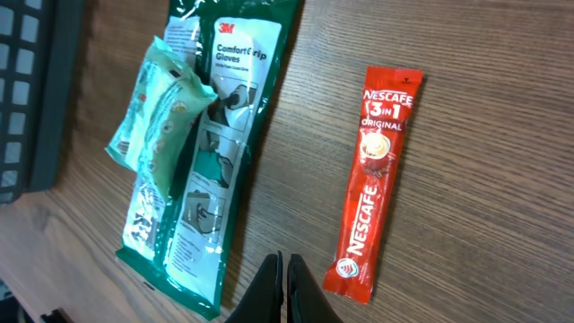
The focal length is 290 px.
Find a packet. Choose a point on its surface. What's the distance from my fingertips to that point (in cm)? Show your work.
Where the fingertips would meet: at (283, 267), depth ≈ 9.5 cm
Packet: at (391, 84), depth ≈ 18.2 cm
Forward = object depth − fingertip depth = 18.2 − 9.5 = 8.7 cm
Right of the fingertips ≈ 6.8 cm
Down from the fingertips ≈ -8.3 cm
Total distance = √(forward² + right² + down²) = √(8.7² + 6.8² + (-8.3)²) = 13.8 cm
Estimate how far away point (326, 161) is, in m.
0.21
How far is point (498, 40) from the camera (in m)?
0.16
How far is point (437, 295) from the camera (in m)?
0.18
